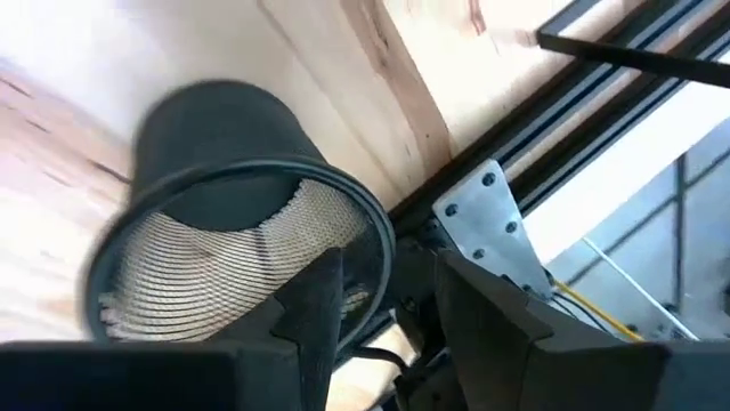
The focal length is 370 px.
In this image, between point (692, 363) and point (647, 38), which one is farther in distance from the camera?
point (647, 38)

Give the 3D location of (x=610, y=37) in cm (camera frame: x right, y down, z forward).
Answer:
(16.6, -11.2, 24.6)

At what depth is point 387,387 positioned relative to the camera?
35.8cm

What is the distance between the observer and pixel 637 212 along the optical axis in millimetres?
1451

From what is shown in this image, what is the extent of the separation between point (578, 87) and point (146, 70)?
248 millimetres

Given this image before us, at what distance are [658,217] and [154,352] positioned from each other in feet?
6.32

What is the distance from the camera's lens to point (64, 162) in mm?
163

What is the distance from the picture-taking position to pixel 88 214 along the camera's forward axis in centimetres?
17.8

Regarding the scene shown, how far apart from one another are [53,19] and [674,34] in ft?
1.15

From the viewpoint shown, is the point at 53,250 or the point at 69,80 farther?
the point at 53,250

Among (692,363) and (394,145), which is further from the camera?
(394,145)

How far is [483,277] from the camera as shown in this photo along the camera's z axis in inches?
3.30

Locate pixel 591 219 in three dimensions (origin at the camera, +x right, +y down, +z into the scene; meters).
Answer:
(0.211, 0.014, 0.340)

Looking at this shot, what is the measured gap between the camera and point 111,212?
0.596 ft

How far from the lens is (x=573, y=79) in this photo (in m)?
0.24

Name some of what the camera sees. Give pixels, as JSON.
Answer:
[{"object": "dark mesh cup", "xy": [234, 247]}]

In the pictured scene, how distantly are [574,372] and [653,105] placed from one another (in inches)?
12.06

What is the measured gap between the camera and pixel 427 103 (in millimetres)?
219
